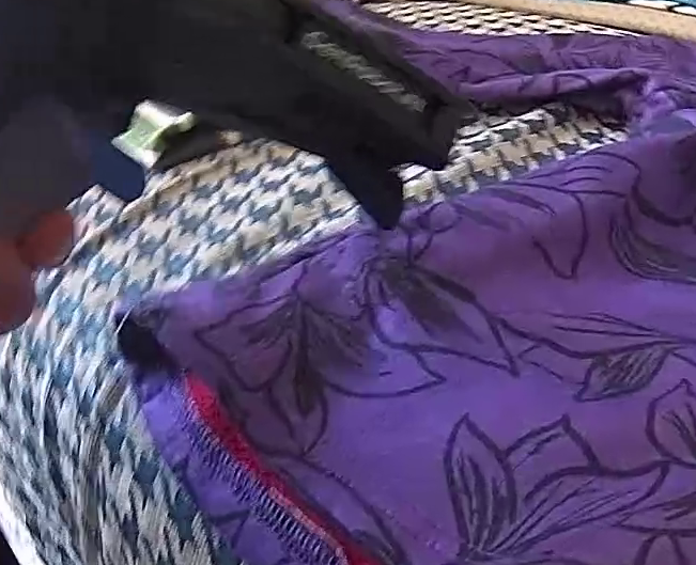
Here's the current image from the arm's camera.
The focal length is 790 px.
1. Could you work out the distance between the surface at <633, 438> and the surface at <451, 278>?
8.5 cm
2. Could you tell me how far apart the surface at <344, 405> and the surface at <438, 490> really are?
4.2 cm
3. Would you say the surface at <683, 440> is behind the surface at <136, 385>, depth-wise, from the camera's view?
No
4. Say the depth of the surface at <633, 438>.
18.8 cm
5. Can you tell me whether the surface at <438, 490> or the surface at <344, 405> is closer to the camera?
The surface at <438, 490>
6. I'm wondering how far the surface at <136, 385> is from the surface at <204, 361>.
3.0 cm
